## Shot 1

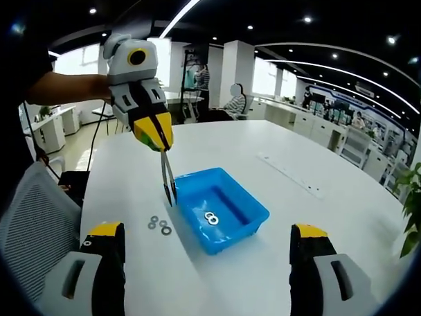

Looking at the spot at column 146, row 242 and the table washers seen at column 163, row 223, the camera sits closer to the spot at column 146, row 242.
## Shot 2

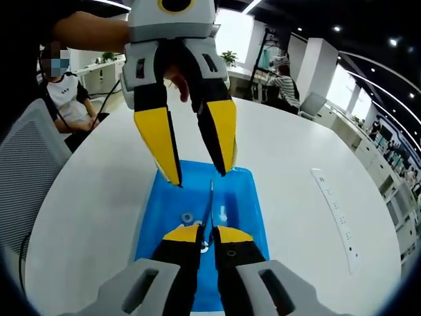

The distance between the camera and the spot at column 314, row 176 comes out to 0.305 m.
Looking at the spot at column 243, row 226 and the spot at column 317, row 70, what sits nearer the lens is the spot at column 243, row 226.
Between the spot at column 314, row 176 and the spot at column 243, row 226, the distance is 0.265 m.
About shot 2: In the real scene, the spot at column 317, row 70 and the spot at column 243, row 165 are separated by 4.261 m, point to point.
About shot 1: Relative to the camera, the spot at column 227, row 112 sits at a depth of 2.251 m.
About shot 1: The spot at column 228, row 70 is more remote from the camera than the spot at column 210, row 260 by 3.662 m.
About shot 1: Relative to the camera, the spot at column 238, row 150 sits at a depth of 0.560 m.
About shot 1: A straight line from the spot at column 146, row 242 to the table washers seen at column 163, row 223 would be 0.052 m long.
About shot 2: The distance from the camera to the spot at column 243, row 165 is 0.283 m.
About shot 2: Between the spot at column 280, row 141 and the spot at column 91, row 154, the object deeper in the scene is the spot at column 280, row 141.
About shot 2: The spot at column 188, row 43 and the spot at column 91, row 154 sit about 0.273 m from each other.
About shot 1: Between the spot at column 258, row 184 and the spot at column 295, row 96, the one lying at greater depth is the spot at column 295, row 96.
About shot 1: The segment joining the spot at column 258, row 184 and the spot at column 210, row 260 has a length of 0.251 m.
